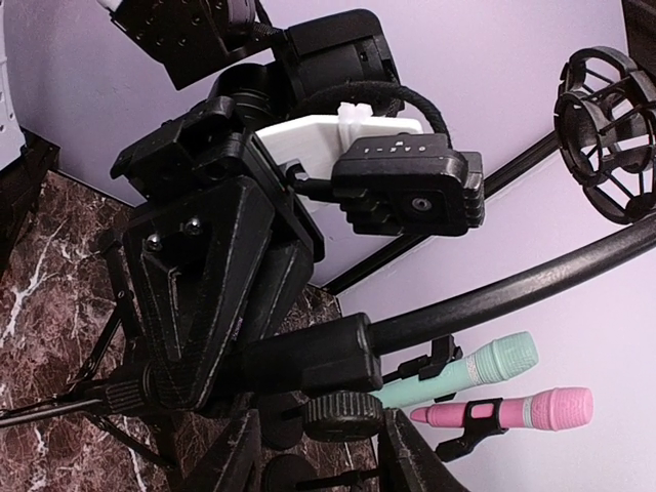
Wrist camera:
point (x=532, y=416) ↔ point (x=65, y=124) distance (cm)	72.6
far object point (x=532, y=416) vs point (x=485, y=410)	point (x=485, y=410)
point (x=491, y=232) depth from viewpoint (cm)	69.9
point (x=115, y=473) vs point (x=216, y=323) farther	point (x=115, y=473)
